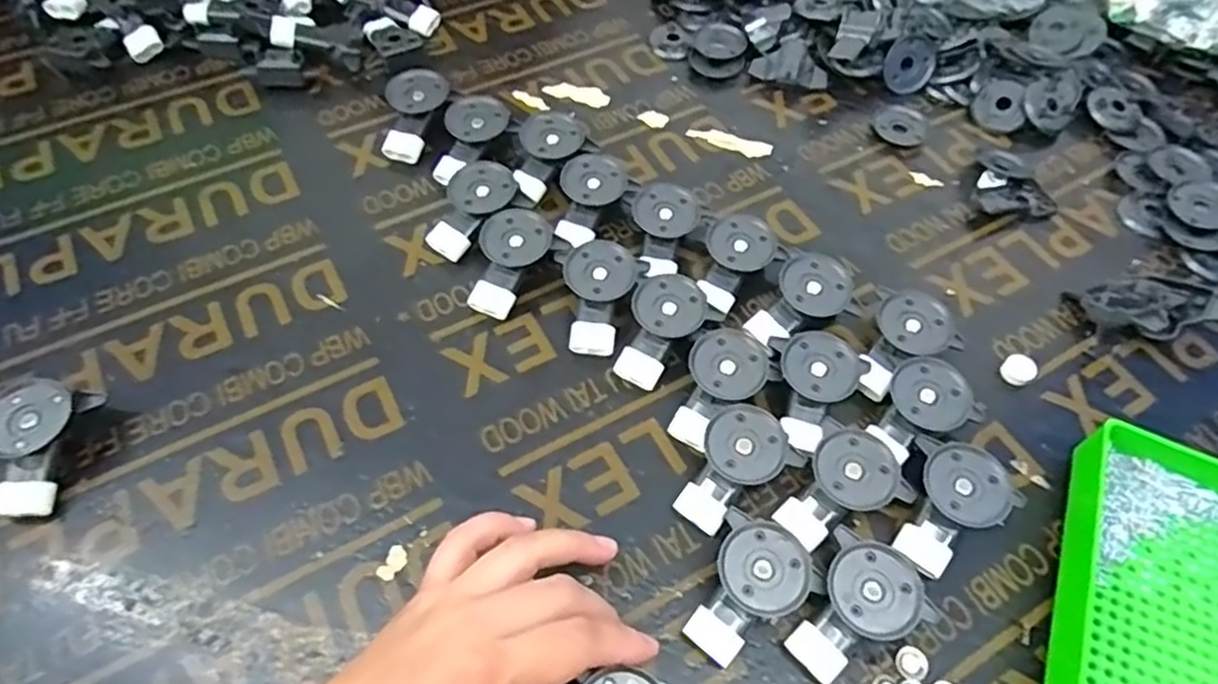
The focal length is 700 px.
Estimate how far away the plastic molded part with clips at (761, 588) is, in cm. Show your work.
Edge pixels: (777, 524), (721, 667)
Real size ≈ 7.5 cm
Apparent size = sqrt((777 - 721)^2 + (667 - 524)^2) = 154 px
Distance from the camera = focal length * real size / apparent size = 700 * 7.5 / 154 = 34.1 cm
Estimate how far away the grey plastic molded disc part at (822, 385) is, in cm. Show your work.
Edge pixels: (811, 331), (811, 453)
Real size ≈ 7.0 cm
Apparent size = 453 - 331 = 122 px
Distance from the camera = focal length * real size / apparent size = 700 * 7.0 / 122 = 40.2 cm
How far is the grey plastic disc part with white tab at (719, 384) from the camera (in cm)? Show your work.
Edge pixels: (754, 338), (667, 431)
Real size ≈ 7.2 cm
Apparent size = sqrt((754 - 667)^2 + (431 - 338)^2) = 127 px
Distance from the camera = focal length * real size / apparent size = 700 * 7.2 / 127 = 39.7 cm
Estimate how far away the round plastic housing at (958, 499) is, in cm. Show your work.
Edge pixels: (894, 549), (996, 457)
Real size ≈ 7.1 cm
Apparent size = sqrt((996 - 894)^2 + (549 - 457)^2) = 137 px
Distance from the camera = focal length * real size / apparent size = 700 * 7.1 / 137 = 36.3 cm
